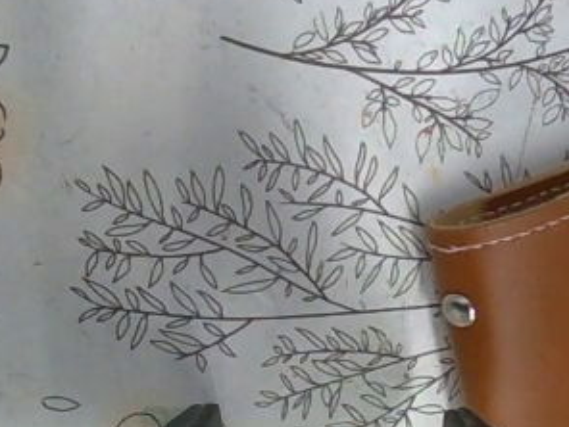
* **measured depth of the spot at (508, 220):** 0.144 m
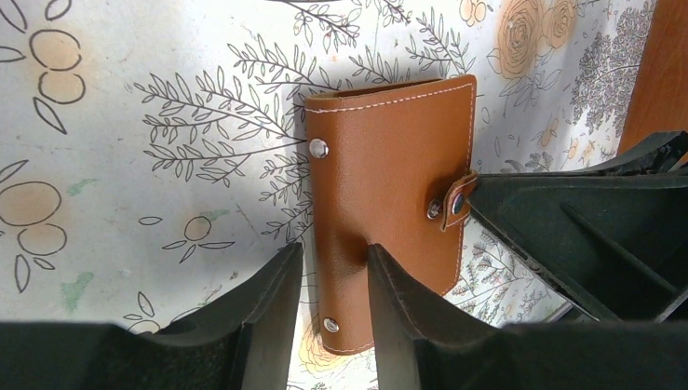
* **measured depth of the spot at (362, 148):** 0.135 m
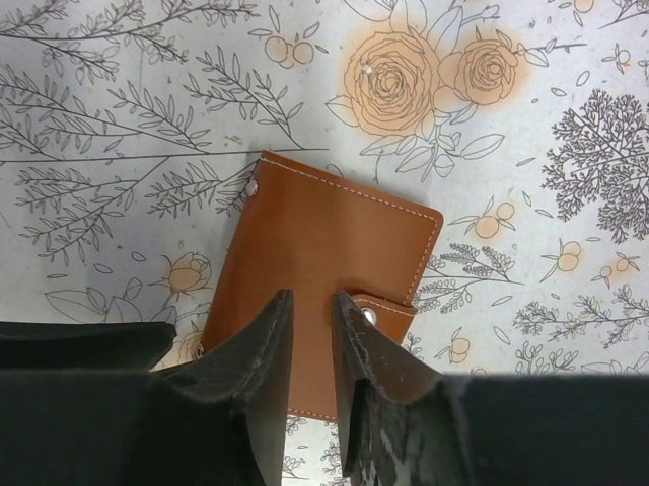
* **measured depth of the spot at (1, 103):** 0.160 m
